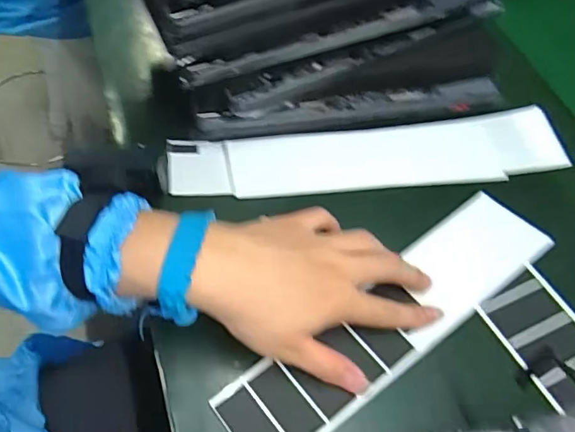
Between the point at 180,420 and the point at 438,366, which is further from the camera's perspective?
the point at 438,366

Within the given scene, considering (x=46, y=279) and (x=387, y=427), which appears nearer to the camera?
(x=46, y=279)

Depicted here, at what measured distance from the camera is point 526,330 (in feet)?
1.253

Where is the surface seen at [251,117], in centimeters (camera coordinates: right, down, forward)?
(-3.0, -7.7, 39.5)

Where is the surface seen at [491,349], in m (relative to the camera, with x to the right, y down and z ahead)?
(0.132, 0.090, 0.372)

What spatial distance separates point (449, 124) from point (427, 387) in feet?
0.747

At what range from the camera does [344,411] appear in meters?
0.329

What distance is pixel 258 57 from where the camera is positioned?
38.1 centimetres

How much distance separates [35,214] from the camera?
278 millimetres

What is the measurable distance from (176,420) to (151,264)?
0.339 ft

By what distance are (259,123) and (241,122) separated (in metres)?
0.016

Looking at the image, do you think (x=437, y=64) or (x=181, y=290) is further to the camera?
(x=437, y=64)

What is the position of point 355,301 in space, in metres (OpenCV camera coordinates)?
(0.041, 0.054, 0.332)

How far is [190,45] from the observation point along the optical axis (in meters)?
0.340

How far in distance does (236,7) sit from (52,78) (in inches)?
50.25

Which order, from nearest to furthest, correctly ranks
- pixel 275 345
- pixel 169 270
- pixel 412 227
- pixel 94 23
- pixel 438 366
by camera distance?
pixel 169 270, pixel 275 345, pixel 438 366, pixel 412 227, pixel 94 23

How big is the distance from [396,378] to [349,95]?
226mm

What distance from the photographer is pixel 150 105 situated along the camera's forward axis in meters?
0.505

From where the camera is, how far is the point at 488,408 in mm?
350

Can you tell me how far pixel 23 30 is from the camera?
932 millimetres

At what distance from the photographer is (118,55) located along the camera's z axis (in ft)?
1.531

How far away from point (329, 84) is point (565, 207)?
0.206m

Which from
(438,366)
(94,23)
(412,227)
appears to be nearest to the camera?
(438,366)
